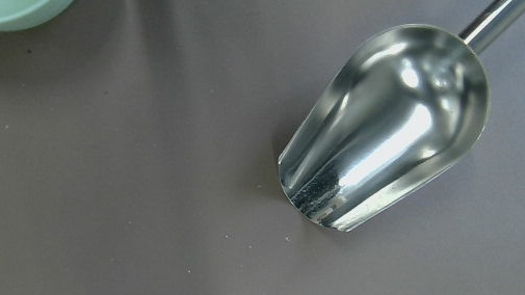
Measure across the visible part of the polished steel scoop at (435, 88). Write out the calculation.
Physical span ≈ 9.4 cm
Endpoints: (372, 37), (483, 128)
Apparent span = √((483 − 372)² + (128 − 37)²) = 144 px
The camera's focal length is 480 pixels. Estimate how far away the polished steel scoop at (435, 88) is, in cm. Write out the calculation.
Depth = focal length × physical span ÷ apparent span = 480 × 9.4 ÷ 144 = 31.3 cm
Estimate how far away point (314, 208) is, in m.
0.34
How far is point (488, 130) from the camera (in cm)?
34.2
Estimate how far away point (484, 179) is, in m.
0.34
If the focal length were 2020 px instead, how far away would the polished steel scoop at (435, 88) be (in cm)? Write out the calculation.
Depth = focal length × physical span ÷ apparent span = 2020 × 9.4 ÷ 144 = 131.9 cm
